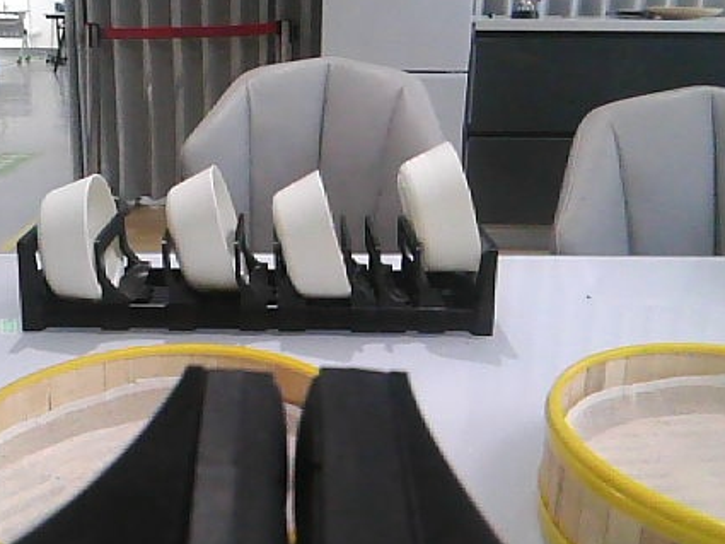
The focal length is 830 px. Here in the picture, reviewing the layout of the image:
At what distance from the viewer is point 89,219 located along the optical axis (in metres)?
0.695

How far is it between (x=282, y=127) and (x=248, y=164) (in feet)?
0.317

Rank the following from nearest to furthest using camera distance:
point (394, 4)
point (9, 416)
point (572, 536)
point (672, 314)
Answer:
point (572, 536) → point (9, 416) → point (672, 314) → point (394, 4)

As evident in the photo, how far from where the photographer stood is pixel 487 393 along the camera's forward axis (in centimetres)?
63.0

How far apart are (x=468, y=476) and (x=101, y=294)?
0.351 m

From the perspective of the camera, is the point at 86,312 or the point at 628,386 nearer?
the point at 628,386

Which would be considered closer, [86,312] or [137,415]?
[137,415]

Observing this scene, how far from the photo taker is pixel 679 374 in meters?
0.553

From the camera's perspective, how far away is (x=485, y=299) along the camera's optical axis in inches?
28.25

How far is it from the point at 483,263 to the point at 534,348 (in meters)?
0.081

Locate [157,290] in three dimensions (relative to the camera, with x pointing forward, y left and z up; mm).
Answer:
(765, 190, -18)

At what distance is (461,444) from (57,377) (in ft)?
0.849

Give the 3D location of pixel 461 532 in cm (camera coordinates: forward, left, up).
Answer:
(8.5, -1.0, -2.6)

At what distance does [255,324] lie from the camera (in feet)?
2.338

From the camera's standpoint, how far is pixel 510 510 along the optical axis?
48.9 cm

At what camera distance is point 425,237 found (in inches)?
28.29

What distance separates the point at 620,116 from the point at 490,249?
20.20 inches

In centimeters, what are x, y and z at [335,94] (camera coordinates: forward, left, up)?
(156.5, 5.1, 33.4)

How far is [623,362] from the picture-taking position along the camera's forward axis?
54.0 cm

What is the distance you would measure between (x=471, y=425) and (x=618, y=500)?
0.614 feet

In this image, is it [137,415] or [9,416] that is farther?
[137,415]

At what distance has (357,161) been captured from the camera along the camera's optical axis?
1542 mm

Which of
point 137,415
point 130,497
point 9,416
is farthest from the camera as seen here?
point 137,415
